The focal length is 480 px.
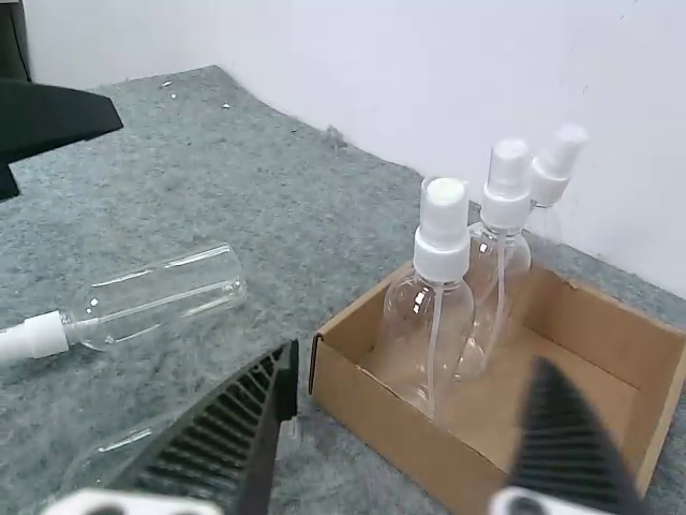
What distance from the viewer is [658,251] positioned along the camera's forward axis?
1.353 feet

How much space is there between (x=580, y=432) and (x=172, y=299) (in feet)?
0.95

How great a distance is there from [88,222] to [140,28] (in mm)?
517

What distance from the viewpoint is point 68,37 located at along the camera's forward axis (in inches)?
36.22

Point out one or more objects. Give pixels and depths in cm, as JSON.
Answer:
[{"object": "topped bottle", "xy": [162, 295], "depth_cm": 33.0}, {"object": "bare bottle", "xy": [102, 462], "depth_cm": 23.4}, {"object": "standing bottles", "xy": [434, 311], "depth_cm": 21.8}, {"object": "box", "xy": [407, 430], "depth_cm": 22.5}]

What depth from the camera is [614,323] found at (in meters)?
0.30

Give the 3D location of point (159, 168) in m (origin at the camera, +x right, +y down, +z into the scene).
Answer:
(-0.191, -0.087, 0.474)

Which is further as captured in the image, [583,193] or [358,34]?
[358,34]

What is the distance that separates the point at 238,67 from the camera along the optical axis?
0.66 meters

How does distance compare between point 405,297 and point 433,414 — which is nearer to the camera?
point 405,297

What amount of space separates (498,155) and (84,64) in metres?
0.97

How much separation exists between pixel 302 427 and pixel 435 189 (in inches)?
6.05

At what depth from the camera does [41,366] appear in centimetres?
27.4

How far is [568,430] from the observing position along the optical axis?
0.301 ft

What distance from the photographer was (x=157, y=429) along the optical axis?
25.1cm

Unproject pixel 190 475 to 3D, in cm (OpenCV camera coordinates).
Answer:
(-2.7, 3.6, 8.1)

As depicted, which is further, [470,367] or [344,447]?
[470,367]

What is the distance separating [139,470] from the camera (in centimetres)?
8.0
